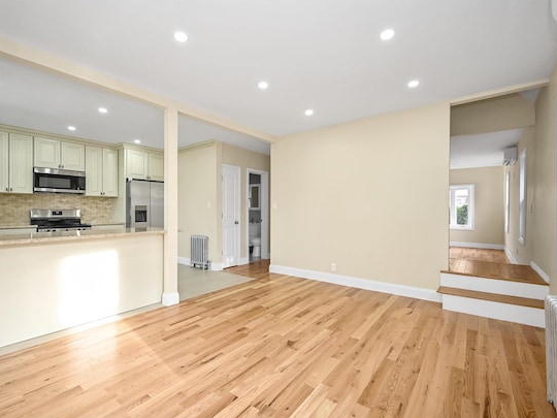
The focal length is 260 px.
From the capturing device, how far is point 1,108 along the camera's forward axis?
11.1 ft

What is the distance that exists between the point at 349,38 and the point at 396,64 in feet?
2.32

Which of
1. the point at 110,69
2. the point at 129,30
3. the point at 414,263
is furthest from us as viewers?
the point at 414,263

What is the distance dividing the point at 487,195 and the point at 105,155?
33.0 feet

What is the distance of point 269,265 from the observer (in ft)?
18.0

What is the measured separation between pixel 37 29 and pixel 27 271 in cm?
209

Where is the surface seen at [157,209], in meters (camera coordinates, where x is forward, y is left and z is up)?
(5.74, 2.80, -0.01)

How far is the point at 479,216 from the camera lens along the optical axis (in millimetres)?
7912

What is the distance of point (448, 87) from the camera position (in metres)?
3.19

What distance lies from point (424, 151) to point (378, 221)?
45.9 inches

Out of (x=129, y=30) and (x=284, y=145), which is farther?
(x=284, y=145)

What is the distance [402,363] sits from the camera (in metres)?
2.14

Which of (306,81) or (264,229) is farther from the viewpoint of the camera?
(264,229)

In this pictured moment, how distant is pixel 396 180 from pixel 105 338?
4.12m

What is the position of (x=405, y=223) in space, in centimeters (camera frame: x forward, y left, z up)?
(387, -184, -22)

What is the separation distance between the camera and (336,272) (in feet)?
14.6

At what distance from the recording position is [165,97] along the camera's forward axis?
3224mm

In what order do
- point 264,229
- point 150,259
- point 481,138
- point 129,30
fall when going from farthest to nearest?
point 264,229 → point 481,138 → point 150,259 → point 129,30

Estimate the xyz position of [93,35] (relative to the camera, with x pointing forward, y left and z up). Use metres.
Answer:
(2.07, 1.55, 1.44)

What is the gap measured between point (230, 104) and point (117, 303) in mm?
2911

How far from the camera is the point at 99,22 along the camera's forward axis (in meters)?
1.93

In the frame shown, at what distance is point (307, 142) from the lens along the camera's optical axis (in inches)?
190

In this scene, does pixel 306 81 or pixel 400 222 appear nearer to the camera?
pixel 306 81
